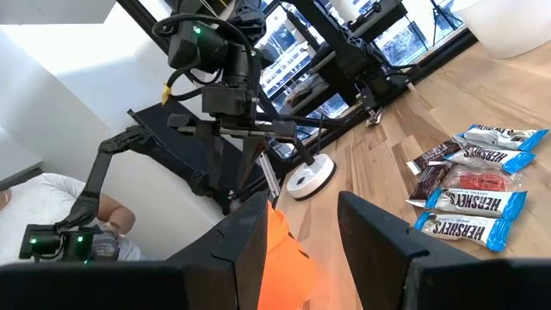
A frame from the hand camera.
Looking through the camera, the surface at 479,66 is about 52.3 centimeters away.
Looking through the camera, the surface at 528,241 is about 23.1 centimeters away.
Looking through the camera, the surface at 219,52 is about 39.5 centimeters away.
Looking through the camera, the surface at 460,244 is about 27.2 centimeters away.
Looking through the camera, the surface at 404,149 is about 48.3 centimeters away.
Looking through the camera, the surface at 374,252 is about 7.5 centimeters away.
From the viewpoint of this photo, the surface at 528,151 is 29.4 centimeters away.
